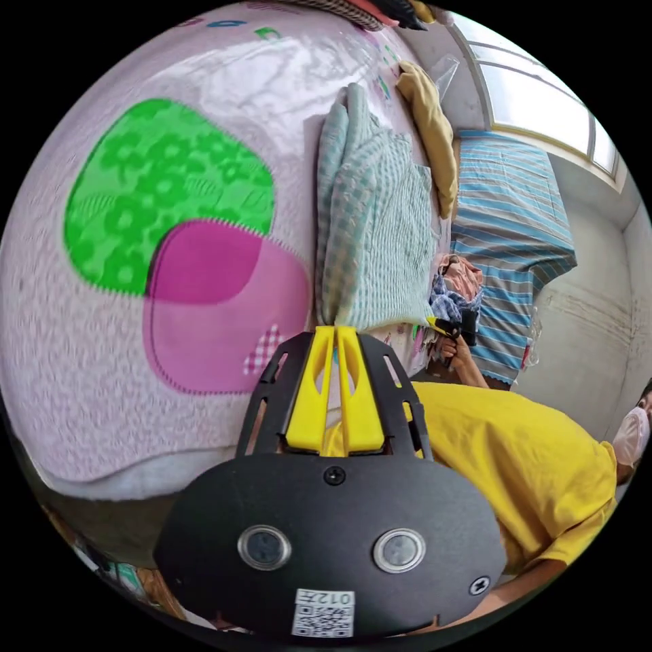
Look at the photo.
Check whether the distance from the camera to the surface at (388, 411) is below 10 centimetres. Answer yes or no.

Yes

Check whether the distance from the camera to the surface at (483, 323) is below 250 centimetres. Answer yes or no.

Yes

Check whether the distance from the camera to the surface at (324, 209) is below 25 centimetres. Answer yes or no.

Yes

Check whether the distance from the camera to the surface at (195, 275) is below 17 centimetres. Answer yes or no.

Yes

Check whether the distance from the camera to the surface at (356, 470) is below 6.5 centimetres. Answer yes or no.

Yes

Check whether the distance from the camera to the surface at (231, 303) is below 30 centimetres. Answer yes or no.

Yes

